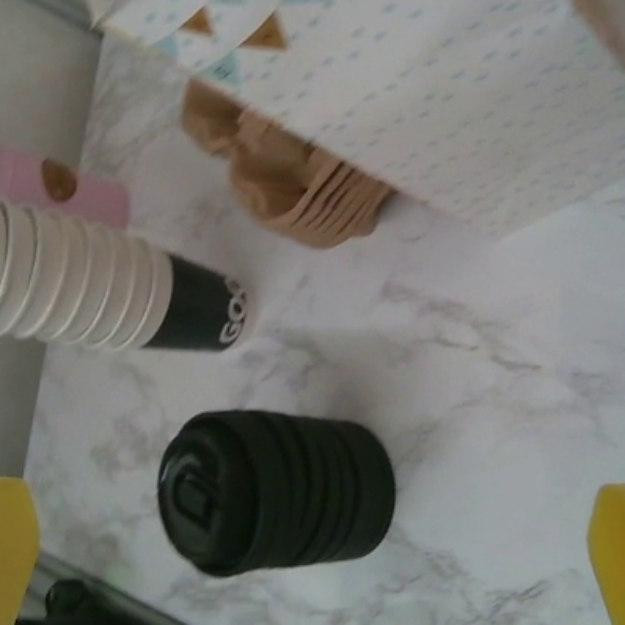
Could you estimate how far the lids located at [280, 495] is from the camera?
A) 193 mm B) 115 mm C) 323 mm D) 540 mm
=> C
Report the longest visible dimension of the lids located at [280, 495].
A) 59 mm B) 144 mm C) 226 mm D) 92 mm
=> B
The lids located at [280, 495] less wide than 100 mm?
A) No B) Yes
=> B
